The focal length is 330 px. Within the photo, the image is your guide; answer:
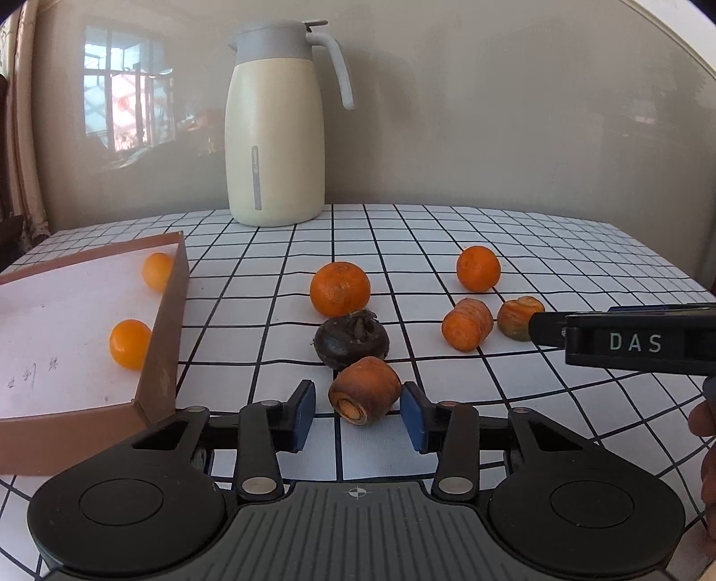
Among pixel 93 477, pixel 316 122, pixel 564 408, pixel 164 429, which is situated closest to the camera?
pixel 93 477

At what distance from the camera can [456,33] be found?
38.7 centimetres

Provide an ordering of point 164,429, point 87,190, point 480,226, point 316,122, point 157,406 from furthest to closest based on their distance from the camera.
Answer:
1. point 87,190
2. point 480,226
3. point 316,122
4. point 157,406
5. point 164,429

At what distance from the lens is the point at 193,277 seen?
0.964 feet

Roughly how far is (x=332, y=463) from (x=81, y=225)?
705 millimetres

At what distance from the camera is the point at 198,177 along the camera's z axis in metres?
0.491

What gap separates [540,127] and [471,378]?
0.533m

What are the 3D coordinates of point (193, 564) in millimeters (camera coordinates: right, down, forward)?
(-26, 41, 37)

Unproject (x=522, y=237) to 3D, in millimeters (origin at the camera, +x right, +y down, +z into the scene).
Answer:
(223, -96, 409)

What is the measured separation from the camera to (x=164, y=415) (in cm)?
13.6

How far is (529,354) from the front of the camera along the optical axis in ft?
0.679

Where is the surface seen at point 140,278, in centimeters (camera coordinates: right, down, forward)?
(-20.1, -2.9, 26.4)

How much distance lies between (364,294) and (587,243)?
0.399 metres

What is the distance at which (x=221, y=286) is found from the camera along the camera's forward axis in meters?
0.278

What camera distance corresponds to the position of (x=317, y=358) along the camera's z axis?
20.4 cm

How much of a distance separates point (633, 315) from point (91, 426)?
217 mm

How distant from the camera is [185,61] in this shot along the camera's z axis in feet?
1.250

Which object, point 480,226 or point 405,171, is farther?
point 405,171

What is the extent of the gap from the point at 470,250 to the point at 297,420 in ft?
0.716

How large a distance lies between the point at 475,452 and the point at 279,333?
17.3 cm

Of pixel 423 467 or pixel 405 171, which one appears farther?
pixel 405 171

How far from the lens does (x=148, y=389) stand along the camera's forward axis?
0.397 ft

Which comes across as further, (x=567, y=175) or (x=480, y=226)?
(x=567, y=175)
